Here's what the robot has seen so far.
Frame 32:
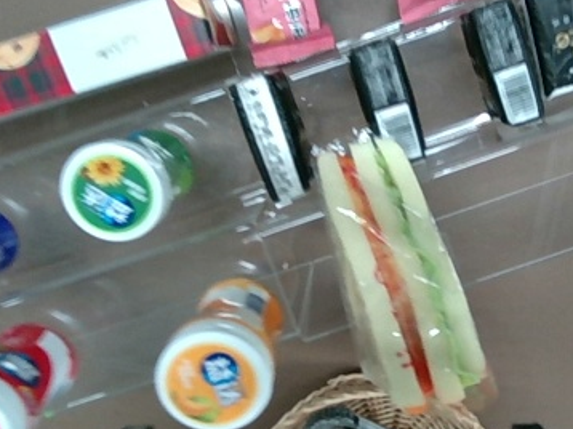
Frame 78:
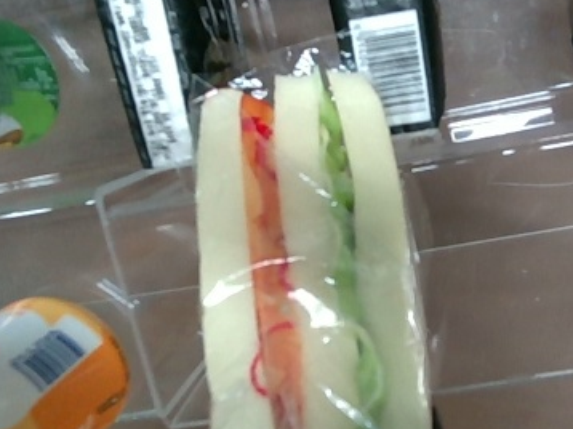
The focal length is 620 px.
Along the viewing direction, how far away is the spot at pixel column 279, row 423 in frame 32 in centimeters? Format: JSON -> {"value_cm": 55.1}
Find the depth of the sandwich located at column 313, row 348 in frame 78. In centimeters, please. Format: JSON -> {"value_cm": 12.3}
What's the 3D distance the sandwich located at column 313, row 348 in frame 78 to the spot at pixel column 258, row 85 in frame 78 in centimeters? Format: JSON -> {"value_cm": 7.8}
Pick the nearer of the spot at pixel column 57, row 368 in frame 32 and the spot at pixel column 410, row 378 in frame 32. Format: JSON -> {"value": "spot at pixel column 410, row 378 in frame 32"}
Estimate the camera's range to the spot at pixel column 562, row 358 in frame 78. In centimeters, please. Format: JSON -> {"value_cm": 32.4}
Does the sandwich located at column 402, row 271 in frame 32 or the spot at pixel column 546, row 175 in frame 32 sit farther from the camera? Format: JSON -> {"value": "spot at pixel column 546, row 175 in frame 32"}
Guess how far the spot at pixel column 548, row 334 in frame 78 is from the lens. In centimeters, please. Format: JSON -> {"value_cm": 32.3}
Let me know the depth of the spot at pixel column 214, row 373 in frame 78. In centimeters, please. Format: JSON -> {"value_cm": 12.6}
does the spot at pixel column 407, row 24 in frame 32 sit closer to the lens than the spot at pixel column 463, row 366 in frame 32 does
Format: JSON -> {"value": false}
